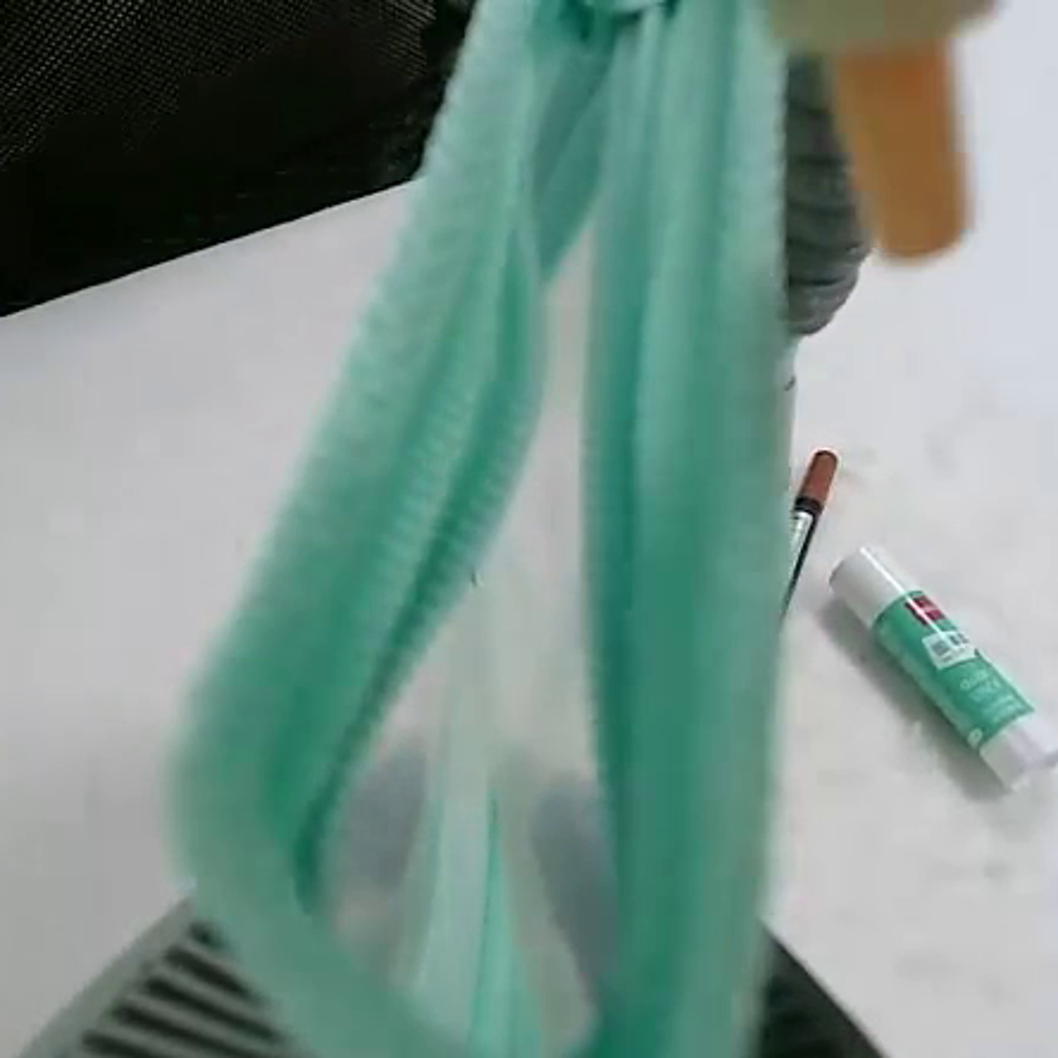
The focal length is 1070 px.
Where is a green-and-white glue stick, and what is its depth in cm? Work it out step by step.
Location: (1018, 744)
Opposite edges: (843, 560), (1042, 769)
Size in the image = √((1042 − 843)² + (769 − 560)²) = 289 px
Actual size ≈ 8.0 cm
Depth = focal length × actual size / size in the image = 1070 × 8.0 / 289 = 29.6 cm
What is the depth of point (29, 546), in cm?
38.1
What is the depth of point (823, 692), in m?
0.319
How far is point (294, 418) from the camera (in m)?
0.409
